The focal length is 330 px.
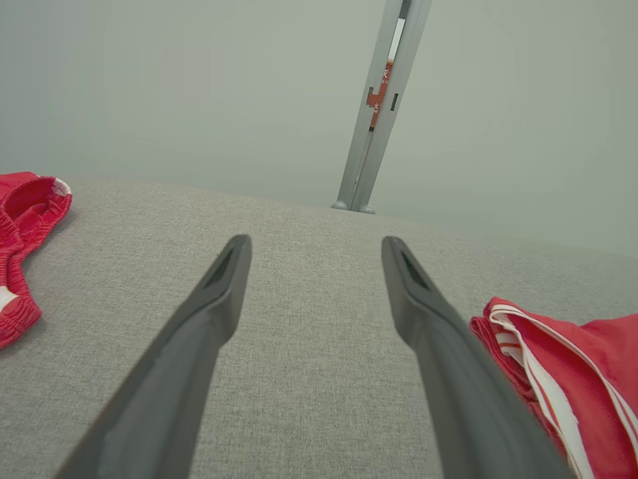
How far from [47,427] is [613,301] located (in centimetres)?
53.1

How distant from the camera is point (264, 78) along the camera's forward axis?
0.628m

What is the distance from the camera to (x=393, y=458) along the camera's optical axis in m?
0.187

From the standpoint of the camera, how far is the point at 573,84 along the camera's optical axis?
66.9 cm

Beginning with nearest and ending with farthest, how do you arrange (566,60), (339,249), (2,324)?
(2,324) → (339,249) → (566,60)

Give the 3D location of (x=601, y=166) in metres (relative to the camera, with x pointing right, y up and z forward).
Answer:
(0.675, 0.174, 0.779)

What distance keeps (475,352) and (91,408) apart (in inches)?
8.00

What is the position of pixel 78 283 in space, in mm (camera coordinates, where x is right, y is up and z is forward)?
(-188, -34, 242)

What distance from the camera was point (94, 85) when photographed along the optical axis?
2.005ft

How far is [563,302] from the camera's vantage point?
0.352m

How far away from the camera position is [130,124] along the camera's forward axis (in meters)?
0.657

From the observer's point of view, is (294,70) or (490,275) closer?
(490,275)

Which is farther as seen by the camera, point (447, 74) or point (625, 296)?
point (447, 74)

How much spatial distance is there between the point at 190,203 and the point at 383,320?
26.0 centimetres

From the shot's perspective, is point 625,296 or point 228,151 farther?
point 228,151

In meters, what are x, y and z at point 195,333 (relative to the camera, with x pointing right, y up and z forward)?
(-0.027, -0.020, 0.069)

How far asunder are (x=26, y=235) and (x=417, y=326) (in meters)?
0.345

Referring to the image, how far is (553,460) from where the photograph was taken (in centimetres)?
5.2

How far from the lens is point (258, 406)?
0.194 metres

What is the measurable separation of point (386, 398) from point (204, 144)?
2.094 ft

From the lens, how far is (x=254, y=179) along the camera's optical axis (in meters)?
0.740

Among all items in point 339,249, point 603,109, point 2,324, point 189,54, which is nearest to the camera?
point 2,324

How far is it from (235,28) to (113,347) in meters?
0.597
